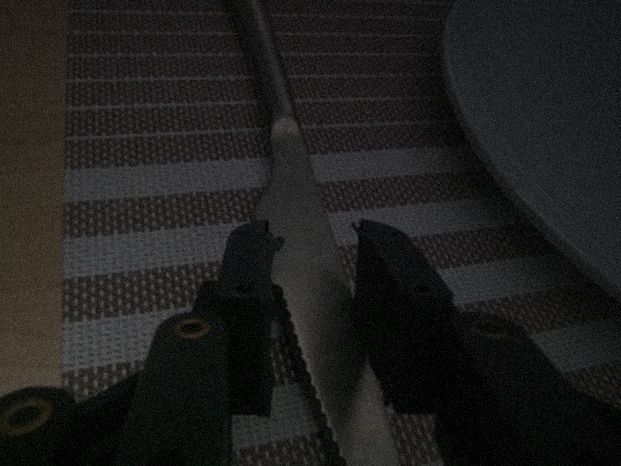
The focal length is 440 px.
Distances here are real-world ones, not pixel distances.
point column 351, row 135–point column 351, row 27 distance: 6 cm
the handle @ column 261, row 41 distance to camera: 16 cm
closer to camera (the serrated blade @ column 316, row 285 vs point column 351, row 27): The serrated blade @ column 316, row 285
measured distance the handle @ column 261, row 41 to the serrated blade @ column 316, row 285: 10 cm
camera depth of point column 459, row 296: 13 cm
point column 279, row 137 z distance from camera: 14 cm
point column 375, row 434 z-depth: 10 cm
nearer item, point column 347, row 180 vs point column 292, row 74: Point column 347, row 180
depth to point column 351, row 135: 15 cm
